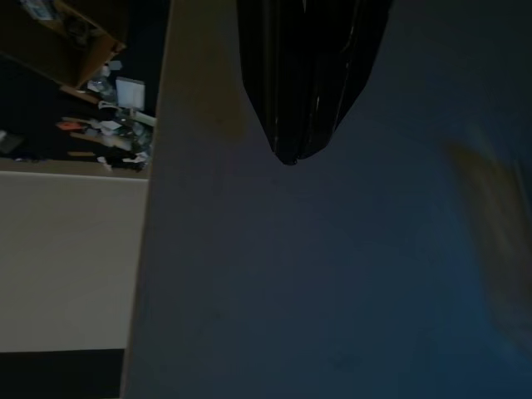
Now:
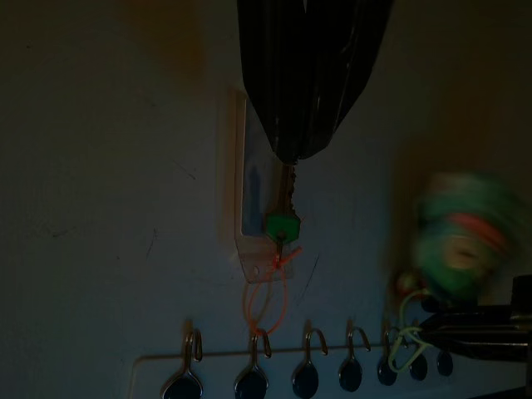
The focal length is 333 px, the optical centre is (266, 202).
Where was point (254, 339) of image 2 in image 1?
out of view
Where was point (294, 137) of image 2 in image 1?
on the gripper
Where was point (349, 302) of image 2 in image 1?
out of view
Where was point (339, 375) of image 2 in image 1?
out of view
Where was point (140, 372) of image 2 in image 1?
out of view
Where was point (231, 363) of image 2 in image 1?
out of view
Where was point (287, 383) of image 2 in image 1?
out of view
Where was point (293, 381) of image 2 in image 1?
out of view
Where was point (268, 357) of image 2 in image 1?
out of view
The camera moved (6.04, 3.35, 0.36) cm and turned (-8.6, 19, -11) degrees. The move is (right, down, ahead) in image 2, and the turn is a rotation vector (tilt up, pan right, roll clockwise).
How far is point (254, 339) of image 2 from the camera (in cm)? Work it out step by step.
In image 1: out of view, so can't triangulate
Depth ≈ 18.8 cm
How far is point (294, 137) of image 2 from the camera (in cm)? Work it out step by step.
In image 1: it moves with the camera, so can't triangulate
Depth ≈ 8.5 cm
